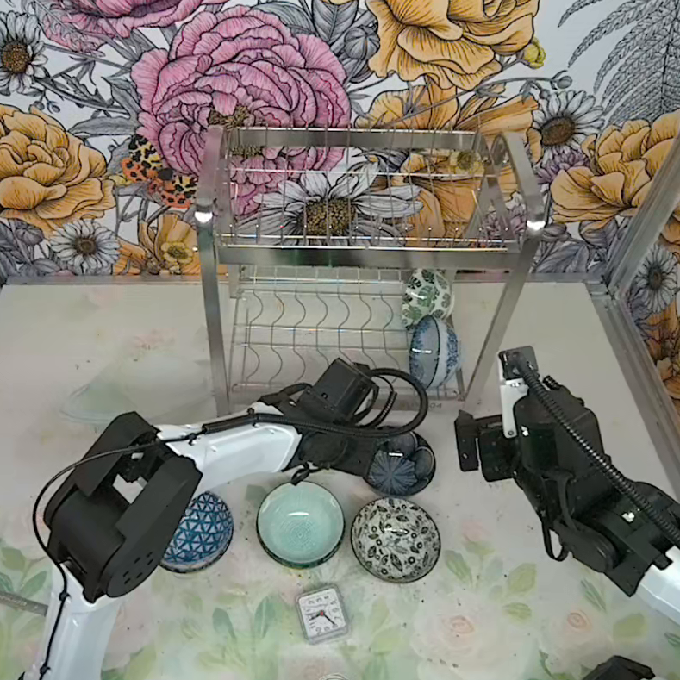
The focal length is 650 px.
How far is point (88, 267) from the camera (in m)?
1.245
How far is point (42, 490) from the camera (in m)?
0.514
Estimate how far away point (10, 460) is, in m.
0.974
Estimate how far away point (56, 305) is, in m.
1.195
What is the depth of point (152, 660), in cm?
81.1
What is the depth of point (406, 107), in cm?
100.6
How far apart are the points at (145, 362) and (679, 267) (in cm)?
91.5
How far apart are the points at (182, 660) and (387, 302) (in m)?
0.650
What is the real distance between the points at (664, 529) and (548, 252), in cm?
80.6
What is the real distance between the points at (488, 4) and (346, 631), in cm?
85.2
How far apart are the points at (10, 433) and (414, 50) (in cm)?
83.1
